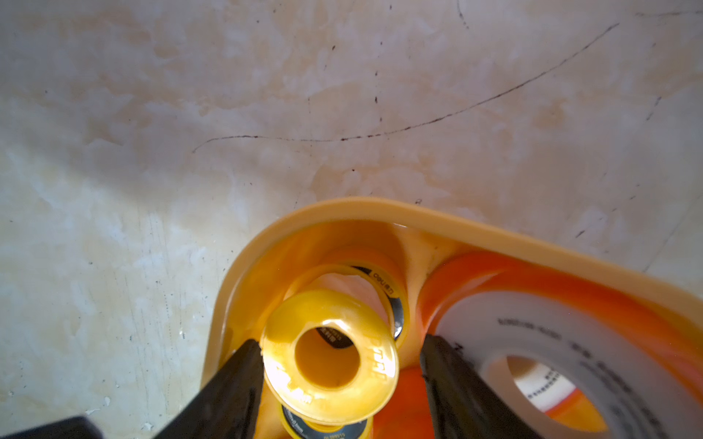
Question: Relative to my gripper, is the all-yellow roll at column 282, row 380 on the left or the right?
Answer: left

